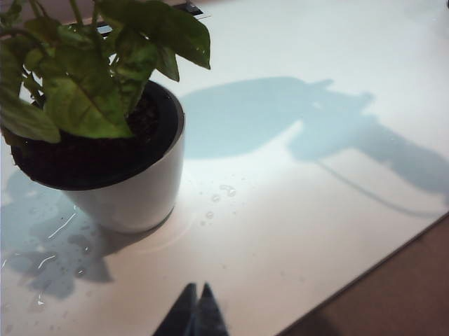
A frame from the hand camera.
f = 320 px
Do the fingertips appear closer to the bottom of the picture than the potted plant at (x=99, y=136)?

yes

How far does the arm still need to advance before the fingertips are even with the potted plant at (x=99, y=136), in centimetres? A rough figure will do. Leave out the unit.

8

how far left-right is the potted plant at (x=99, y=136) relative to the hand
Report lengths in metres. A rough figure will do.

0.06 left

